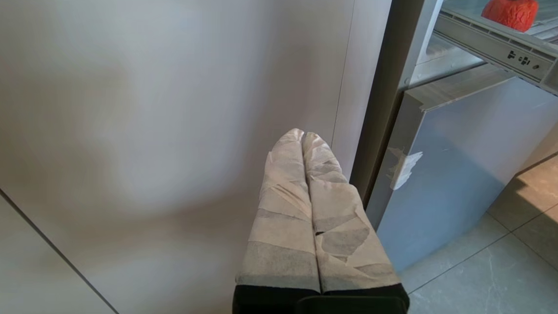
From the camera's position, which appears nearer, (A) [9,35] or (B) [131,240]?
(A) [9,35]

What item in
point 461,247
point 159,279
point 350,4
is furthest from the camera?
point 461,247

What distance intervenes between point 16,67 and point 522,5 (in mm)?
683

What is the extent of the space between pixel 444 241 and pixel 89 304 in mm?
1096

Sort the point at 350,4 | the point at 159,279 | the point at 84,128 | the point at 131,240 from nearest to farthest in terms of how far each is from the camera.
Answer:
1. the point at 84,128
2. the point at 350,4
3. the point at 131,240
4. the point at 159,279

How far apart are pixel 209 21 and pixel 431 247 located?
106.8cm

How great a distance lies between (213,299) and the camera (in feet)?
2.553

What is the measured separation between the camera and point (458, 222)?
3.459 feet

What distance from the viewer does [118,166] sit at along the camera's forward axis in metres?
0.406

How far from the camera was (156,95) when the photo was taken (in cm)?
36.9

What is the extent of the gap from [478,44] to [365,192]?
1.188ft

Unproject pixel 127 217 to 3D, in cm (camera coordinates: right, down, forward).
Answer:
(-22.5, 8.9, 46.9)

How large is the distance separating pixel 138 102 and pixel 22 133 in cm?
11.8

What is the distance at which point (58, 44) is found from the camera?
0.290m

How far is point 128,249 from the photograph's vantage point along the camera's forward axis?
1.697 feet

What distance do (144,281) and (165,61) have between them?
0.436m

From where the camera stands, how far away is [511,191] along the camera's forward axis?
1.381 metres

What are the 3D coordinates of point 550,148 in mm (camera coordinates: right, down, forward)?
(1087, -33, 1309)

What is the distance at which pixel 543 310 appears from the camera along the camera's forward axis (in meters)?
1.059

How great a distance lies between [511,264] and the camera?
1.164 metres

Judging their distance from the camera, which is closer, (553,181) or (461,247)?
(461,247)

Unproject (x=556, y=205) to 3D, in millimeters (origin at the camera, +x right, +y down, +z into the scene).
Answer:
(1130, 198, 1332)

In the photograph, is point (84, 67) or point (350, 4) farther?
point (350, 4)
